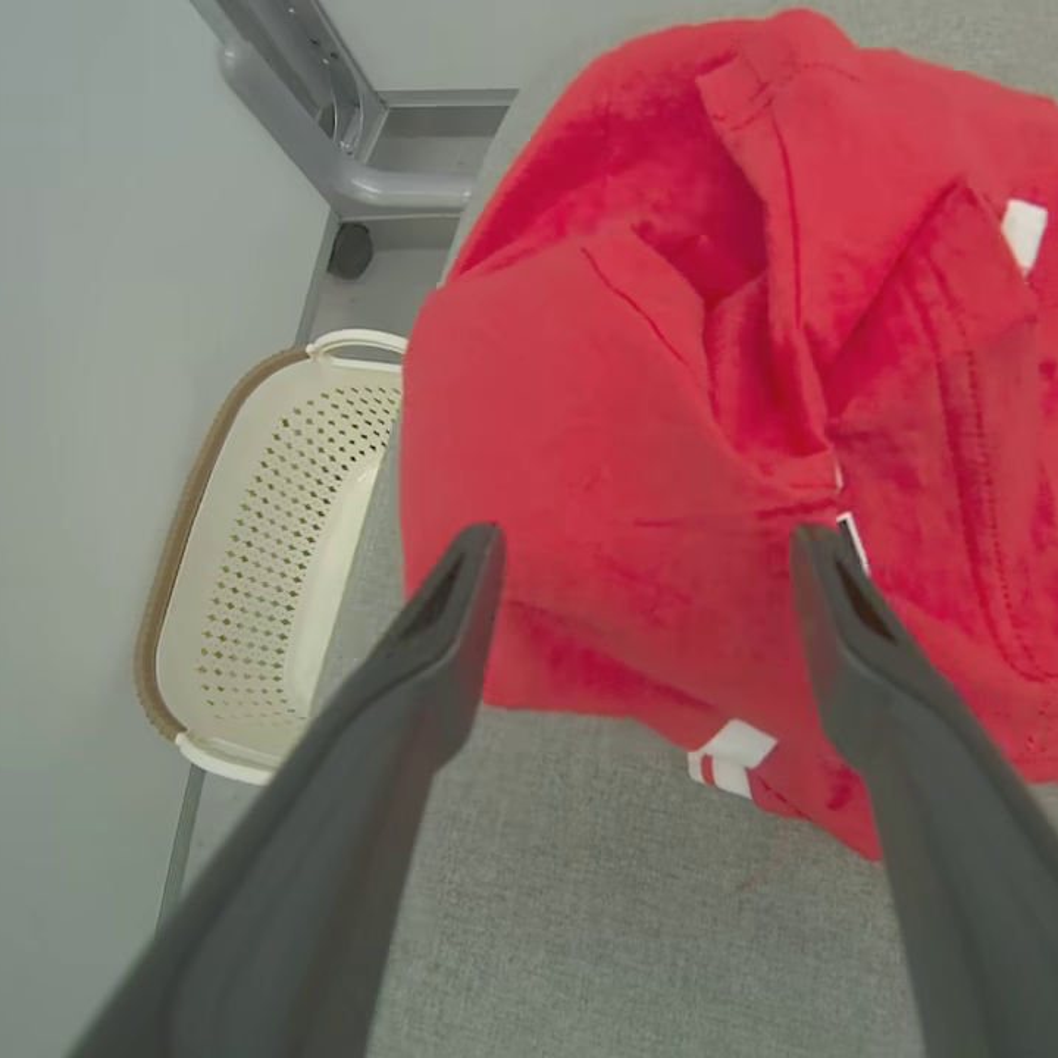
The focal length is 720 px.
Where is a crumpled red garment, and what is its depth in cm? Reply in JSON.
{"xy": [801, 366], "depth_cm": 12.4}
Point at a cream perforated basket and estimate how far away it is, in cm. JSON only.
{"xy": [175, 559], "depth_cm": 52.1}
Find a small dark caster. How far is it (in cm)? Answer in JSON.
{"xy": [351, 250], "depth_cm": 77.6}
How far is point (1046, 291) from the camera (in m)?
0.151
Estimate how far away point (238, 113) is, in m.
0.580
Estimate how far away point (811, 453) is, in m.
0.120
